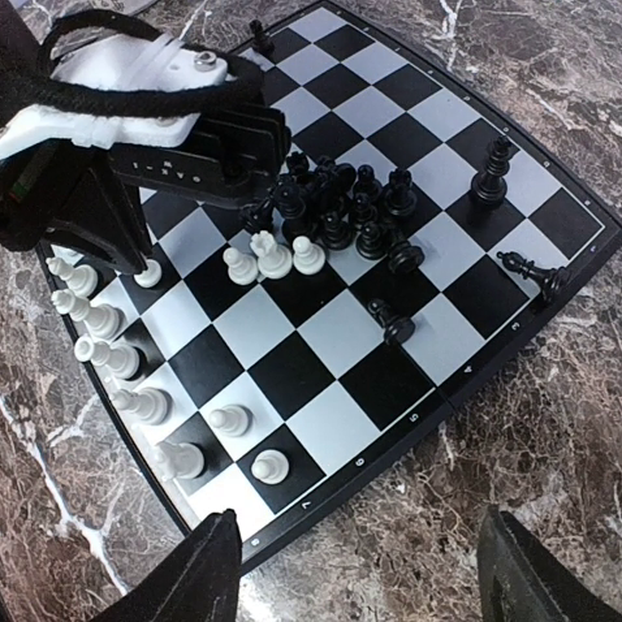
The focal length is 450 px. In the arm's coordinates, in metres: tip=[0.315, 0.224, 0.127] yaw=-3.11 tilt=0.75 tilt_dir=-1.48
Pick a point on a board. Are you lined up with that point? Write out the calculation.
Board: at (293, 349)
Going straight down, the gripper lands at: (375, 490)
Offset right in the picture ≈ -0.037 m
Offset up in the picture ≈ 0.067 m
Picture right, in the arm's axes = (cos(yaw), sin(yaw)) = (cos(-3.11), sin(-3.11)) = (-1.000, -0.032)
Picture up, in the arm's axes = (-sin(yaw), cos(yaw)) = (0.032, -1.000)
Move = offset right × picture right + offset up × picture up = -0.037 × (-1.000, -0.032) + 0.067 × (0.032, -1.000) = (0.039, -0.066) m
Target = tip + move = (0.315, 0.224) + (0.039, -0.066) = (0.354, 0.158) m
Distance to move = √(0.039² + (-0.066)²) = 0.077 m
Lined up (within 0.02 m)? 0.077 ≥ 0.02, so no
